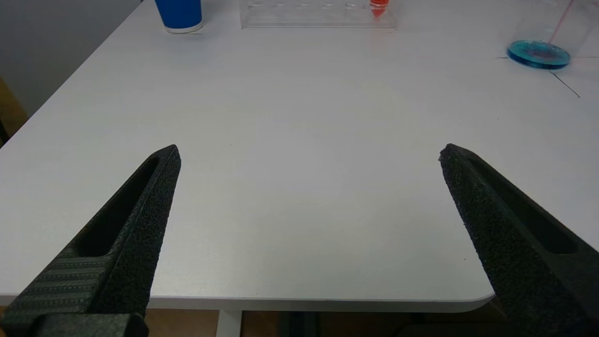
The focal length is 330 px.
Which sits closer to the camera, the surface at [446, 193] or the surface at [291, 246], in this frame?
Answer:
The surface at [291, 246]
Where along the depth axis is the surface at [185, 132], counting from the camera? A rough figure will do. Spell it out.
Answer:
Three hundred twenty-nine millimetres
As seen in the photo, which lies farther from the camera: the surface at [485, 51] or the surface at [67, 228]?
Answer:
The surface at [485, 51]
In three-dimensional space, how far apart are the surface at [191, 5] and the surface at [67, 228]? A rough figure will do. Spell it out.
Answer:
Three hundred sixty-eight millimetres
I'm trying to figure out if the surface at [191, 5] or the surface at [293, 225] is closer to the camera. Which?
Answer:
The surface at [293, 225]
Tell me how far it is between the surface at [485, 51] and the surface at [185, 132]. A rough figure will do. Spell it out.
Answer:
Four hundred twenty millimetres
